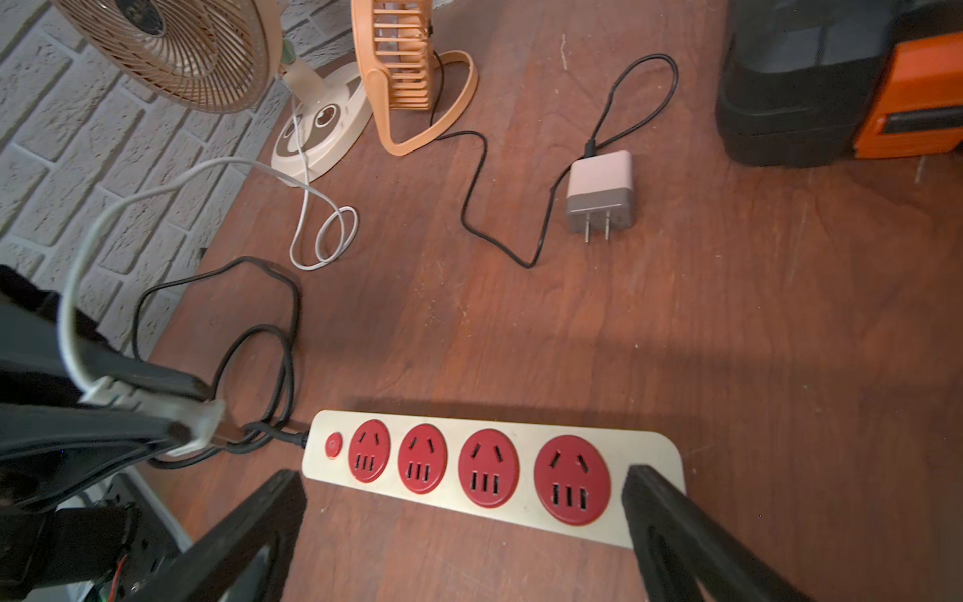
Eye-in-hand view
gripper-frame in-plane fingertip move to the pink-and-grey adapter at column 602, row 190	Right: 9 centimeters, up: 5 centimeters
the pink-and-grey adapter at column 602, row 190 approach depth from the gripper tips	16 centimeters
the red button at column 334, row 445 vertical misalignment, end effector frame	Down: 11 centimeters
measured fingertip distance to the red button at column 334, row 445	18 centimeters
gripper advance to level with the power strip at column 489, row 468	6 centimeters
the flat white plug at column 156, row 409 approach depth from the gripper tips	5 centimeters
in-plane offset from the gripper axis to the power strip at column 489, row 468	Right: 1 centimeter, down: 7 centimeters
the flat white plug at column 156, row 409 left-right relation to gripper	Left
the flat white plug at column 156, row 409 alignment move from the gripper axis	Left: 14 centimeters, down: 2 centimeters
